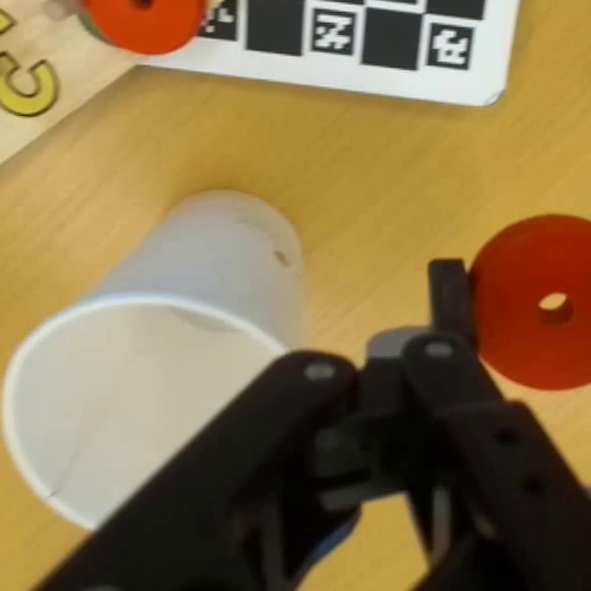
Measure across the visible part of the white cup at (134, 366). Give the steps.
Real size: about 12.2 cm
Opposite edges: (19, 469), (293, 226)
Apparent size = sqrt((293 - 19)^2 + (469 - 226)^2) = 366 px
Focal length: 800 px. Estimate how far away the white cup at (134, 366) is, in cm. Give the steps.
Distance from the camera = focal length * real size / apparent size = 800 * 12.2 / 366 = 26.7 cm
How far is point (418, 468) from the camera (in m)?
0.118
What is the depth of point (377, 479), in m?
0.119
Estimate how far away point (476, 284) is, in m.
0.163
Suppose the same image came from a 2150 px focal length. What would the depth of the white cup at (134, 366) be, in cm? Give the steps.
Distance from the camera = focal length * real size / apparent size = 2150 * 12.2 / 366 = 71.7 cm
